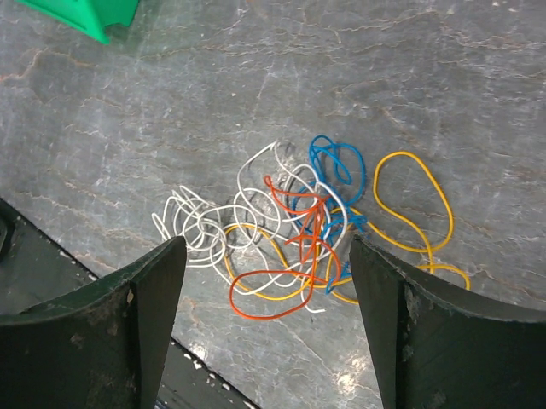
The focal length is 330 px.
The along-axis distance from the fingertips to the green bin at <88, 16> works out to 0.211 m.
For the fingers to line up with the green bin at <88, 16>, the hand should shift 0.145 m left.
